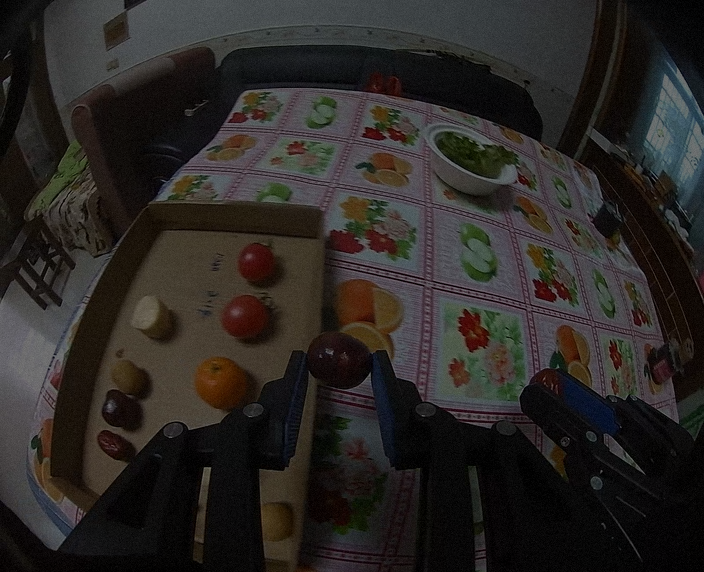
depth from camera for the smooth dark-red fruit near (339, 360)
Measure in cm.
10.8
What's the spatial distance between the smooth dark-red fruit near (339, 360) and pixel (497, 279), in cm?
23.4
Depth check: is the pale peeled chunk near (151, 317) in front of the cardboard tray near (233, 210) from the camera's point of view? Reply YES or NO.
YES
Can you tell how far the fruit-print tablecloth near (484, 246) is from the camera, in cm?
28.4
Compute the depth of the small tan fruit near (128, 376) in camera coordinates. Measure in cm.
15.2
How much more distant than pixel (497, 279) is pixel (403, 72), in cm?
73.9
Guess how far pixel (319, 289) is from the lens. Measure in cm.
19.6
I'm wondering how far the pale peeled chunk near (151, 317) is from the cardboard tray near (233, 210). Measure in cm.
13.0
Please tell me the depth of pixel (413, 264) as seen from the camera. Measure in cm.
26.4
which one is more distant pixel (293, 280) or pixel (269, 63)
pixel (269, 63)
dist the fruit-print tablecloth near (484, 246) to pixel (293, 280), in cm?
22.1
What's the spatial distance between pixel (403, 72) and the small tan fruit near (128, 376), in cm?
149.4
